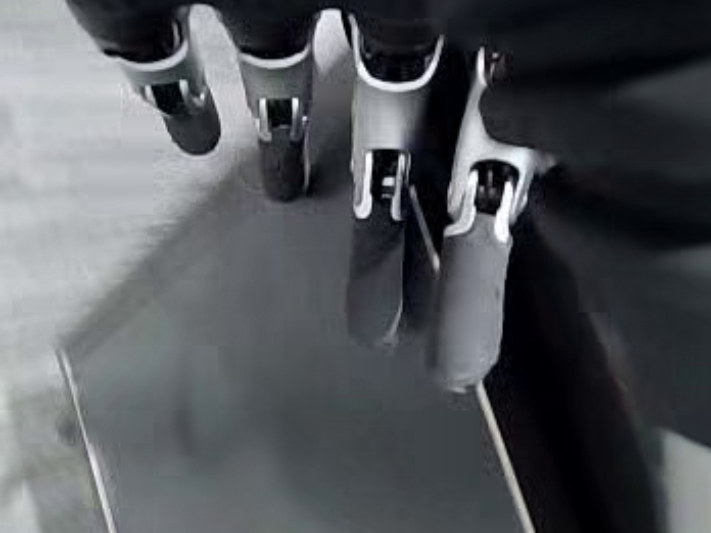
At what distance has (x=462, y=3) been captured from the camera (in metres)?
0.06

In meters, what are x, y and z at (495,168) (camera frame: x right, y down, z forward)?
(0.027, -0.019, 0.123)

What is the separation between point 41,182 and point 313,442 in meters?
0.58

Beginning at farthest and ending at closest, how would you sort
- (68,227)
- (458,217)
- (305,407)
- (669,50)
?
(68,227), (305,407), (458,217), (669,50)

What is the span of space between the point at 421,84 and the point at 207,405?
0.659 ft

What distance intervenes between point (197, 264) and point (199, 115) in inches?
4.93

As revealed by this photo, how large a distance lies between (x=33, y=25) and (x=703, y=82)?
0.81 m

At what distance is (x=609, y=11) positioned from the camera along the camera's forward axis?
0.173 ft

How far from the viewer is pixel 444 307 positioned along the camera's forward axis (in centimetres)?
13.3

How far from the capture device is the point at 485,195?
125 mm

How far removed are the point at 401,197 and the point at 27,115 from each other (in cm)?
67.6

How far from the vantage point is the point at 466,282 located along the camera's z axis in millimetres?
129

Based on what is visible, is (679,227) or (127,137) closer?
(679,227)

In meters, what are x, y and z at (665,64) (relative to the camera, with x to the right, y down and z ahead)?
(0.025, -0.016, 0.052)

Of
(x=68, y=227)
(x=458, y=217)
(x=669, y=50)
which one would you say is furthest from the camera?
(x=68, y=227)

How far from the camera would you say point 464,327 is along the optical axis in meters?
0.13

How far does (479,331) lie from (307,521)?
0.14 metres

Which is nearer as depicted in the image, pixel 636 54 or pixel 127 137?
pixel 636 54

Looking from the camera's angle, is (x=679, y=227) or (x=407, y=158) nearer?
(x=679, y=227)

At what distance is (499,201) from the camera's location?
0.13m

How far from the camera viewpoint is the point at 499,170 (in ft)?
0.41

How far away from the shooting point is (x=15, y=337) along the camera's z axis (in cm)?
64.3

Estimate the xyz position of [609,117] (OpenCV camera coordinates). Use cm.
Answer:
(2.3, -1.3, 5.8)
